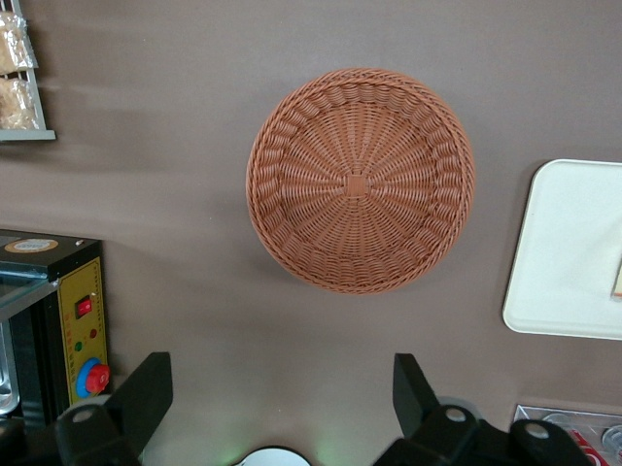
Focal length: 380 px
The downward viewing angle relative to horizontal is 74 deg.
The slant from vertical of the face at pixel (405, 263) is 39 deg.
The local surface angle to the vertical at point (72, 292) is 1 deg.
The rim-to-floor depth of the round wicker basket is 4.9 centimeters.
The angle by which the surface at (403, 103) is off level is 62 deg.
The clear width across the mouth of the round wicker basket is 27.5 centimeters.
